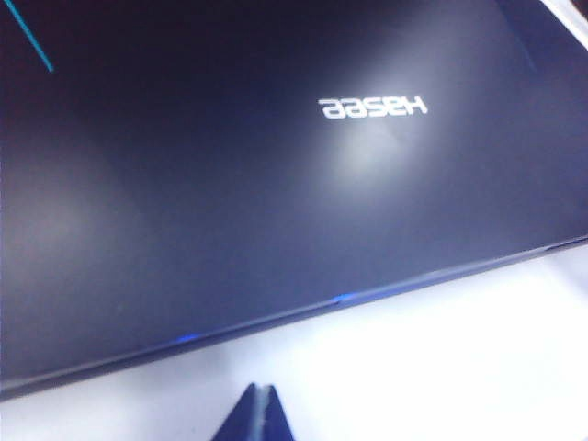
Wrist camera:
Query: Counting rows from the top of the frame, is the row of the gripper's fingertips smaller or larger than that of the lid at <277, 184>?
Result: larger
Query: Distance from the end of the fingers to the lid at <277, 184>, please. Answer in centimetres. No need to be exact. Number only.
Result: 7
